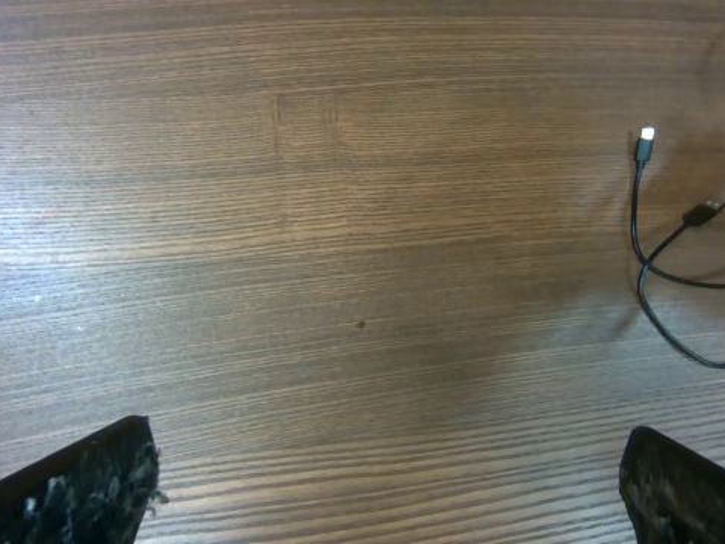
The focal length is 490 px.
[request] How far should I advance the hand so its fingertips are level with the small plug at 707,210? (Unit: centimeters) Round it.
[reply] about 28 centimeters
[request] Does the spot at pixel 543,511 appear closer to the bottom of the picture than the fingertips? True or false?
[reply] true
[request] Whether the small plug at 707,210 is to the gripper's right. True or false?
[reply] true
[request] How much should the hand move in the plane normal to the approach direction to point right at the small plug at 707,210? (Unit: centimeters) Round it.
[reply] right: 23 centimeters / down: 5 centimeters
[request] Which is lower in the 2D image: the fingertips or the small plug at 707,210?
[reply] the fingertips
